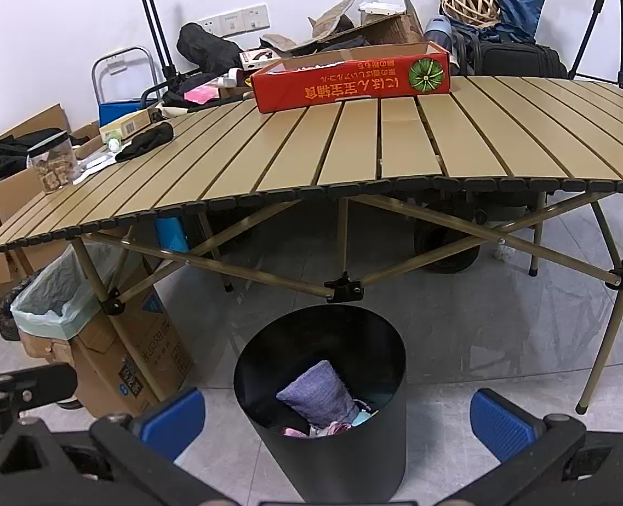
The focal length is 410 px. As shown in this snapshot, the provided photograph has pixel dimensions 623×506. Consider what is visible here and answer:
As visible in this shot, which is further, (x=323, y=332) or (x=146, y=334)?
(x=146, y=334)

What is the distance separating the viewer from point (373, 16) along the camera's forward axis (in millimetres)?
926

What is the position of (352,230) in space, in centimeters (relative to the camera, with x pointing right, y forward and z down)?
(12.8, 128.9, -7.1)

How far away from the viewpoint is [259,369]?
21.94 inches

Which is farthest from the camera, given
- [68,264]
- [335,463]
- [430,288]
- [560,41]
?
[560,41]

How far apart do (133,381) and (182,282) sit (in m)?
0.55

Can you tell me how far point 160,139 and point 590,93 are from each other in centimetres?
79.5

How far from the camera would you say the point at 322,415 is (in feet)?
2.06

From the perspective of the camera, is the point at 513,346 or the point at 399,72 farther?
the point at 513,346

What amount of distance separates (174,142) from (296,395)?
47.1 centimetres

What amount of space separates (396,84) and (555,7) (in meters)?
1.03

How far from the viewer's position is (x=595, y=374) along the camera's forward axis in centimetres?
53.8

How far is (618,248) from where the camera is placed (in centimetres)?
95.4

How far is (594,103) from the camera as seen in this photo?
53.0 cm

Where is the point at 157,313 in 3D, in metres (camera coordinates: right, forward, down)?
(-0.324, 0.805, 0.120)

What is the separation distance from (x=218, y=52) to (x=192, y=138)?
75.4cm

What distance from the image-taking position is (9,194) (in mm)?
1007

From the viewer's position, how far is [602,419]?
1.855 ft

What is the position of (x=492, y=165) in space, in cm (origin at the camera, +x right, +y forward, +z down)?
(16.8, 35.1, -8.6)

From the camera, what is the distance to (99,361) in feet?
2.10

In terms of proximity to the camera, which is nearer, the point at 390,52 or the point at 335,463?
the point at 335,463

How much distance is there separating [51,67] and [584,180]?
6.421 feet

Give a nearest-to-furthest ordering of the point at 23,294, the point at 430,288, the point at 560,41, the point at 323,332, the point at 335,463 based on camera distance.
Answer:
the point at 335,463
the point at 323,332
the point at 23,294
the point at 430,288
the point at 560,41
